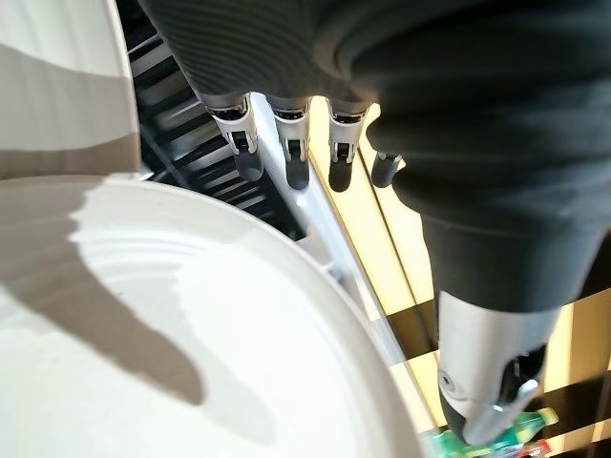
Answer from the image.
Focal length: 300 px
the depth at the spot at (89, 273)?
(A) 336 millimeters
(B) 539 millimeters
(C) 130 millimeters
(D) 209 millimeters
C
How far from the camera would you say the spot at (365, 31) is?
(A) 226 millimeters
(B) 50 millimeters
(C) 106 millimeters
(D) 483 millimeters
B
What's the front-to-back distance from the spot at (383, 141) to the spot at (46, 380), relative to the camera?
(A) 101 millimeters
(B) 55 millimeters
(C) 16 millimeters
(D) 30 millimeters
B
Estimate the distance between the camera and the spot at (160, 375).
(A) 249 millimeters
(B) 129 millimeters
B
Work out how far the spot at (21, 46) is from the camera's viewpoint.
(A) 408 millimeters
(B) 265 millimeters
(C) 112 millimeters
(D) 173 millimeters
C
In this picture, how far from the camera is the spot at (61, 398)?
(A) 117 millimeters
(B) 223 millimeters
A
